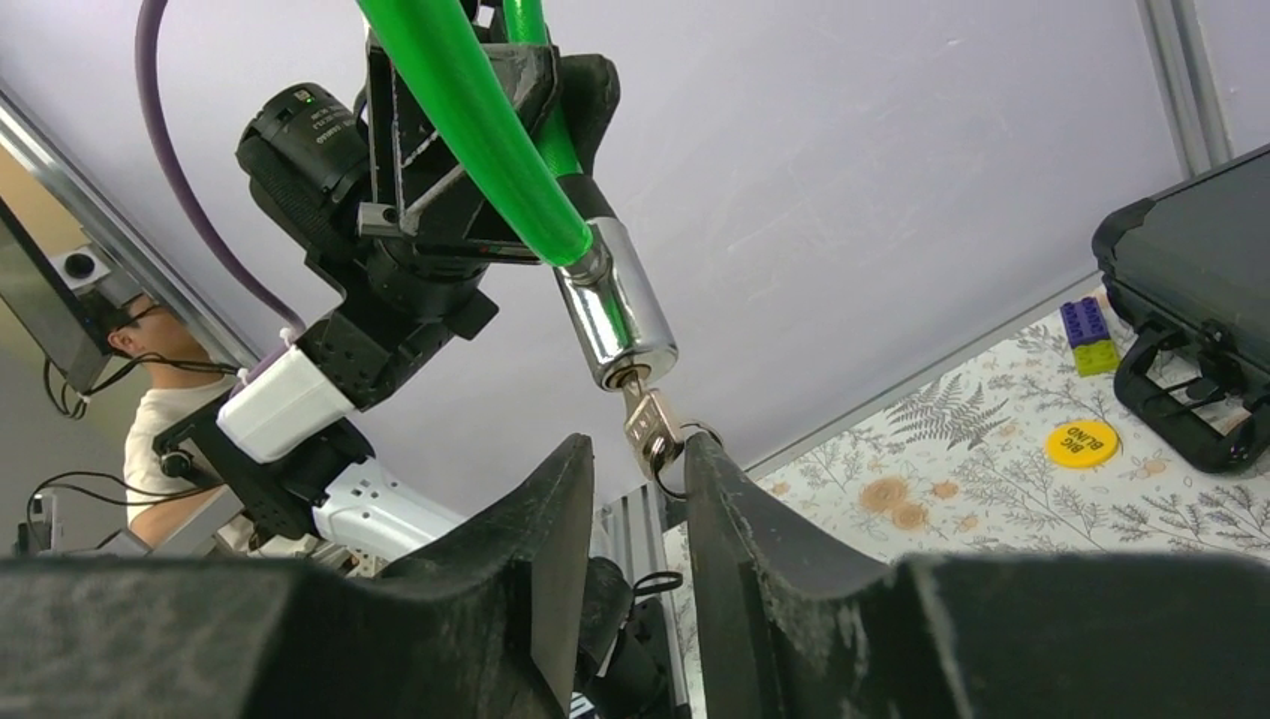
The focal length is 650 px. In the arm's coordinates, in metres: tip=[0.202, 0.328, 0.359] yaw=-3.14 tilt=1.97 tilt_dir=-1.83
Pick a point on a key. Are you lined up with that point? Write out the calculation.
Key: pixel (649, 421)
Spot straight below the gripper: (637, 446)
Error right in the picture ≈ 0.005 m
Error up in the picture ≈ 0.001 m
Picture right, in the arm's axes = (cos(yaw), sin(yaw)) = (cos(-3.14), sin(-3.14)) = (-1.000, -0.002)
Picture up, in the arm's axes = (-sin(yaw), cos(yaw)) = (0.002, -1.000)
Move = error right × picture right + error up × picture up = 0.005 × (-1.000, -0.002) + 0.001 × (0.002, -1.000) = (-0.005, -0.001) m
New position = tip + move = (0.202, 0.328) + (-0.005, -0.001) = (0.197, 0.327) m
Length of the move = √((-0.005)² + (-0.001)²) = 0.005 m
Lined up (within 0.02 m)? 0.005 < 0.02, so yes
